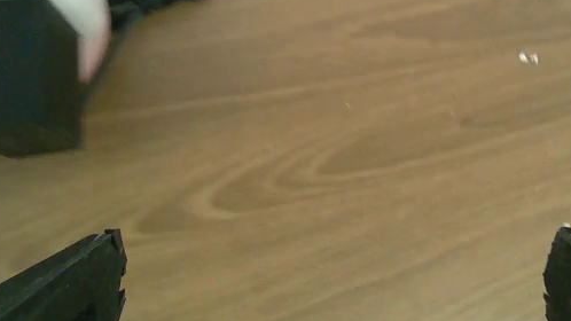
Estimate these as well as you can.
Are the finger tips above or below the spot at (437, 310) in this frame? above
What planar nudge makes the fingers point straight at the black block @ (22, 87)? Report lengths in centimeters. 9.8 left, 1.4 up
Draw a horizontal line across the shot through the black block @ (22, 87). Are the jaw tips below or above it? below
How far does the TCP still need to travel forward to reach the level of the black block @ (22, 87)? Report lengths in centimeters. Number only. 5.8
